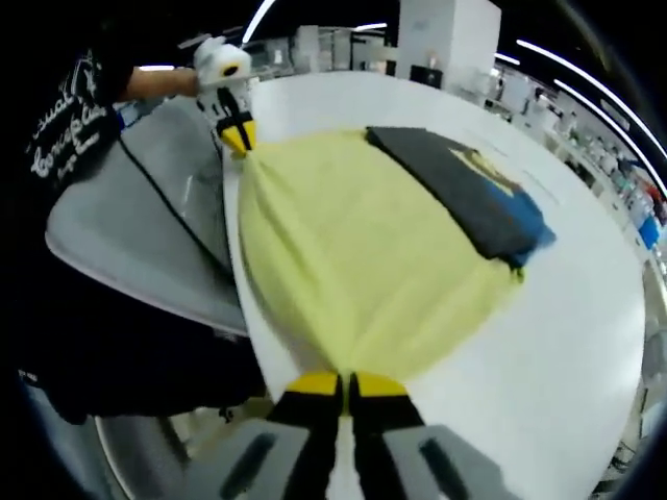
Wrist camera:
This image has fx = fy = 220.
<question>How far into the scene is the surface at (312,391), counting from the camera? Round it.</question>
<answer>~9 centimeters</answer>
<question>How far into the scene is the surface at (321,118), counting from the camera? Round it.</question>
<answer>~39 centimeters</answer>
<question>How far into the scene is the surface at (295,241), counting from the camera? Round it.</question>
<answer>~17 centimeters</answer>
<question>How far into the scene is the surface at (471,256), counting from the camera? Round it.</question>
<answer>~17 centimeters</answer>
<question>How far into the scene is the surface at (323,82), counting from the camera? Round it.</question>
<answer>~73 centimeters</answer>
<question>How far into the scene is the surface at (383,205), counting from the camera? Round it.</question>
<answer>~20 centimeters</answer>
